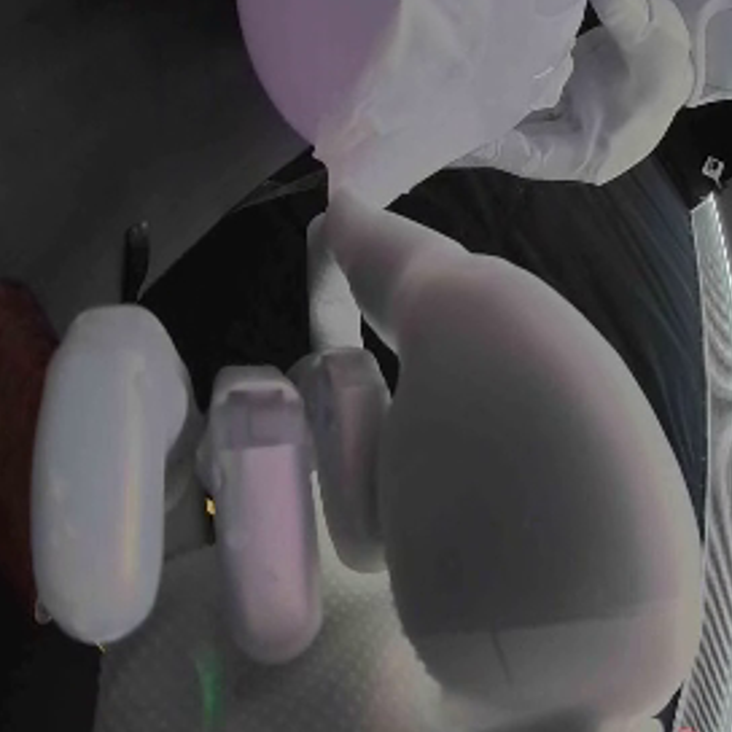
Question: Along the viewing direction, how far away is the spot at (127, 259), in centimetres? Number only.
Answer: 21.1

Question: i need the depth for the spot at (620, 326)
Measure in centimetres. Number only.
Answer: 103.4

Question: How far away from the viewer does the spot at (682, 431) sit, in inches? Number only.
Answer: 42.8

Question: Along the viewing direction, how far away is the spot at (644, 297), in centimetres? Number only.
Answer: 116.5

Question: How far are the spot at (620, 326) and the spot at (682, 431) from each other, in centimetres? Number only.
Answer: 50.1

